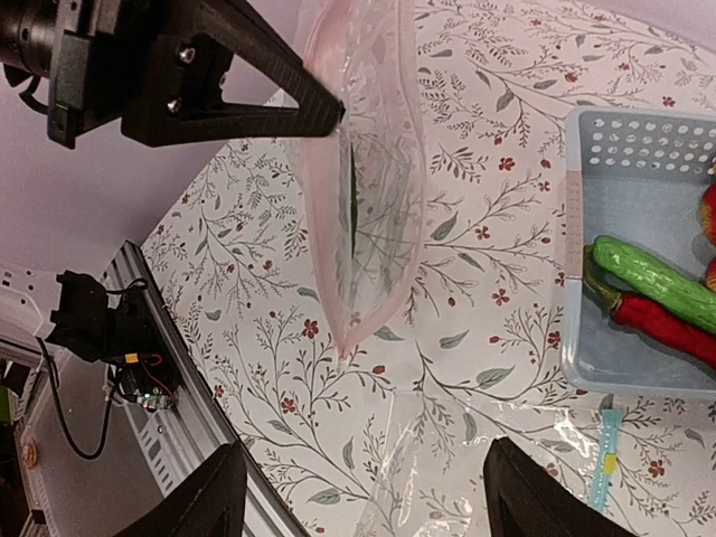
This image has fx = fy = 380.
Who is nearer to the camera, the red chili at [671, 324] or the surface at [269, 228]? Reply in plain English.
The red chili at [671, 324] sits closer.
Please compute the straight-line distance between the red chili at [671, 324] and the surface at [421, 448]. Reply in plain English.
About 21.6 cm.
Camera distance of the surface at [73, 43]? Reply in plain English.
It's about 8.6 cm away.
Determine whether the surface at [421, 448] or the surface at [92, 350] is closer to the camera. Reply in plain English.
The surface at [421, 448] is closest.
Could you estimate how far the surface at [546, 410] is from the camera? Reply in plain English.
Looks like 25.0 cm.
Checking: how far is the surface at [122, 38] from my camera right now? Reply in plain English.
Roughly 9.5 cm.
